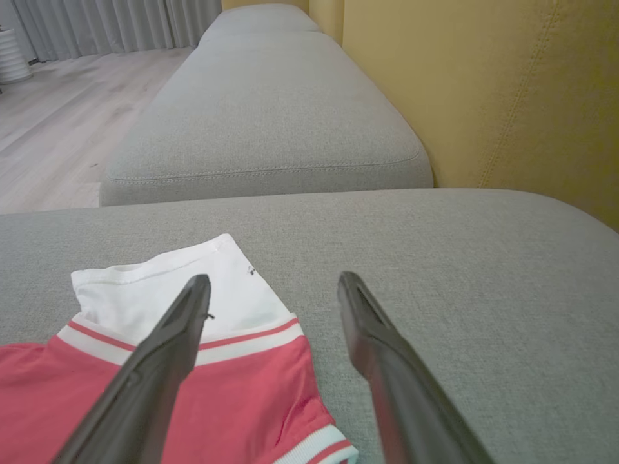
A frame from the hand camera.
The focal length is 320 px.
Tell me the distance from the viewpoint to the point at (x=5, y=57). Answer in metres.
The depth is 2.262 metres.
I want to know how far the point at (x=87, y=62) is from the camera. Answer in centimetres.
Somewhere near 278.8 centimetres.
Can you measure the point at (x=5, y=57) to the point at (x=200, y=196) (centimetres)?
My estimate is 317.9 centimetres.
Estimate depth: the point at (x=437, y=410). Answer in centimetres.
The depth is 6.3 centimetres.
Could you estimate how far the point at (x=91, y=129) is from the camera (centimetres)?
Roughly 149.6 centimetres.
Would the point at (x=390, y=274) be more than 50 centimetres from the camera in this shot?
No.
